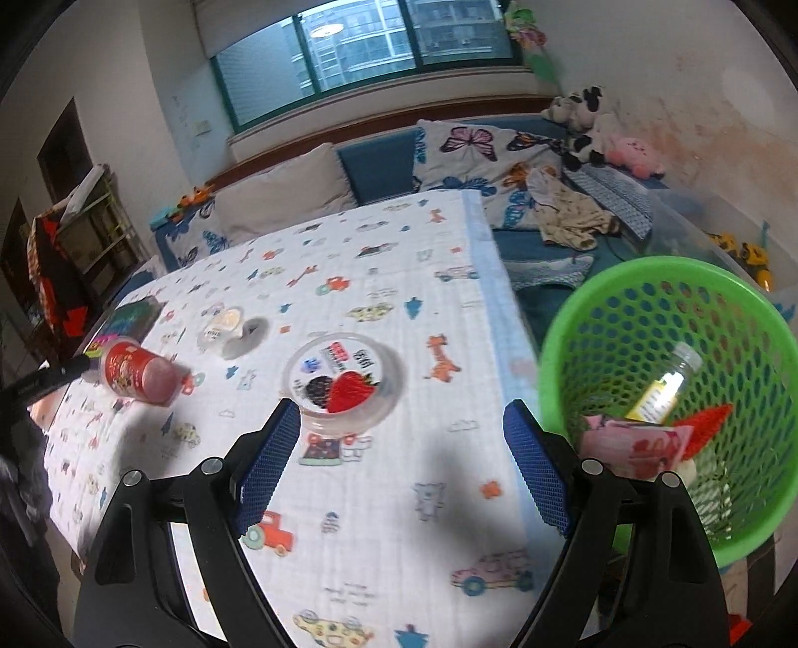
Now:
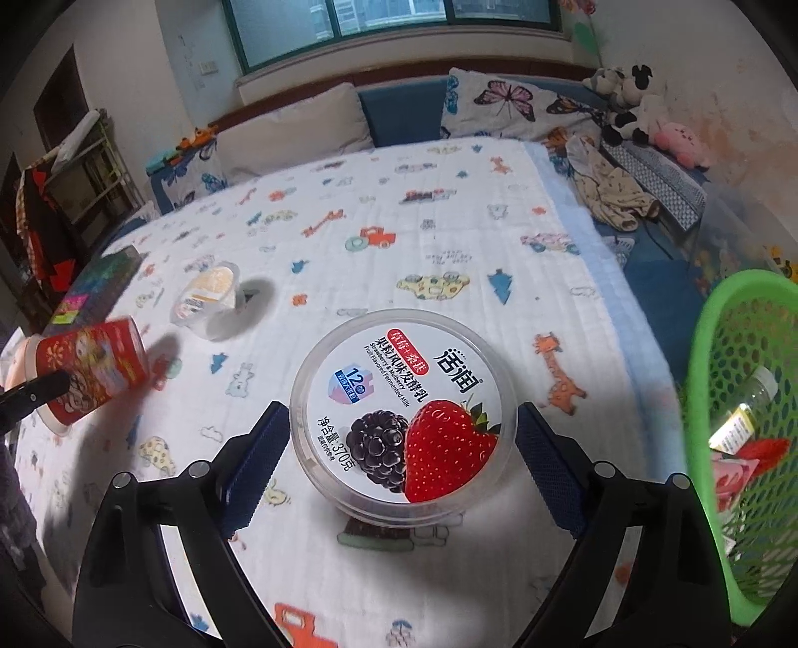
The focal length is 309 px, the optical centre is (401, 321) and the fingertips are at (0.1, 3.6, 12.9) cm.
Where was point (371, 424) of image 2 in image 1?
[317, 381]
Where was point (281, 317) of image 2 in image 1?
[273, 341]
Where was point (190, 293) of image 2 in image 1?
[210, 327]
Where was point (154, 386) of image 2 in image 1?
[183, 392]
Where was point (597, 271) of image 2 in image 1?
[488, 288]
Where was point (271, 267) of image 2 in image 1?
[266, 309]
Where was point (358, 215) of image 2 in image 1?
[326, 268]
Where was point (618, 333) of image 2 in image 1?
[491, 328]
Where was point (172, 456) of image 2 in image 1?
[198, 432]
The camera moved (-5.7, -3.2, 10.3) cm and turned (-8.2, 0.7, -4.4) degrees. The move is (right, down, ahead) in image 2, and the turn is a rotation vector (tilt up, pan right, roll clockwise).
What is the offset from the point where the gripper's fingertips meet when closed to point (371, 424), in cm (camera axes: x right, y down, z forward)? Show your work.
Match in image 1: (317, 381)
Lens distortion: small
Corrected for the turn = (317, 381) rotated by (8.2, -0.7, 4.4) degrees = (312, 330)
Shift in y = 330 − 424 = -94 px
Pixels from centre = 330 − 321 = 9 px
Depth = (focal length × move down − pixels from centre × move ahead) ÷ shift = (309 × (-3.2) − 9 × 10.3) ÷ (-94) = (-988.8 − 92.7) ÷ (-94) = -1081.5 ÷ (-94) = 11.5 cm
Right of the camera ≈ -1.2 cm
Down from the camera ≈ 4.0 cm
From the fingertips = (right, down, depth) − fingertips = (-1.2, 4.0, 11.5) − (0.1, 3.6, 12.9) = (-1.3, 0.4, -1.4) cm
Is that point where the fingertips would close? yes
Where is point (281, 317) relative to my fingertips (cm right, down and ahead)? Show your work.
Match in image 1: (273, 341)
Lens distortion: small
Corrected for the turn = (273, 341) rotated by (8.2, -0.7, 4.4) degrees = (269, 287)
Shift in y = 287 − 317 = -30 px
Pixels from centre = 287 − 321 = -34 px
Depth = (focal length × move down − pixels from centre × move ahead) ÷ shift = (309 × (-3.2) − (-34) × 10.3) ÷ (-30) = (-988.8 − (-350.2)) ÷ (-30) = -638.6 ÷ (-30) = 21.3 cm
Right of the camera ≈ -8.7 cm
Down from the camera ≈ -0.3 cm
From the fingertips = (right, down, depth) − fingertips = (-8.7, -0.3, 21.3) − (0.1, 3.6, 12.9) = (-8.8, -3.9, 8.4) cm
Is that point where the fingertips would close? no
